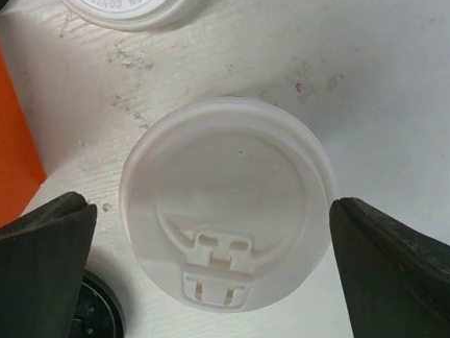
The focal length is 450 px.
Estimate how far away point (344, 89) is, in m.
0.279
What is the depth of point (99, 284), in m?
0.300
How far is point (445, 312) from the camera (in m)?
0.075
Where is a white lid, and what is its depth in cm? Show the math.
Location: (229, 179)
Edge pixels: (228, 98), (228, 311)
Size in the image = 311 - 98 = 213 px
Actual size ≈ 8.5 cm
Distance = focal length · actual size / size in the image = 450 · 8.5 / 213 = 18.0 cm
